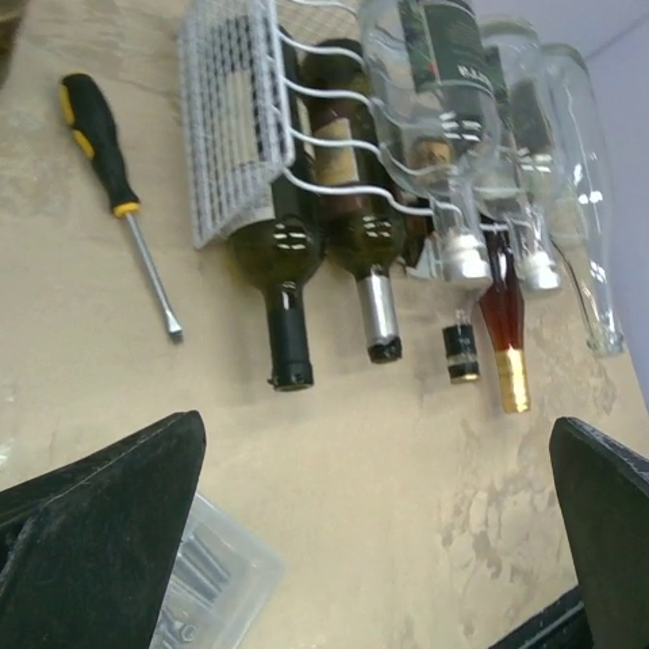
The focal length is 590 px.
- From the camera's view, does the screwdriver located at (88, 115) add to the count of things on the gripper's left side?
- yes
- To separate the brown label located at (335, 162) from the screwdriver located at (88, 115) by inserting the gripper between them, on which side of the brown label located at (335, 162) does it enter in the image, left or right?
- left
